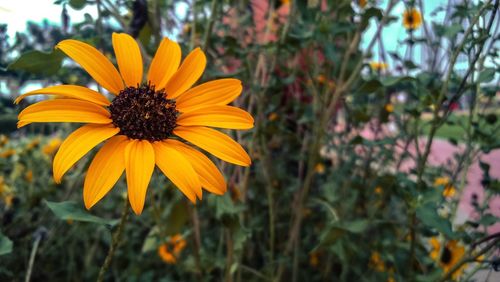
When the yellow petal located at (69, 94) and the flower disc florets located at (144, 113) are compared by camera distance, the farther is the flower disc florets.
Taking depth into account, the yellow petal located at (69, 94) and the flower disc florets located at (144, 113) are 3.1cm apart.
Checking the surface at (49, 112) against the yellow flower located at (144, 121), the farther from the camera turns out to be the yellow flower located at (144, 121).
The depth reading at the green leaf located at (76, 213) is 18.6cm.
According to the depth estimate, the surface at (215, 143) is 17.5cm from the camera.
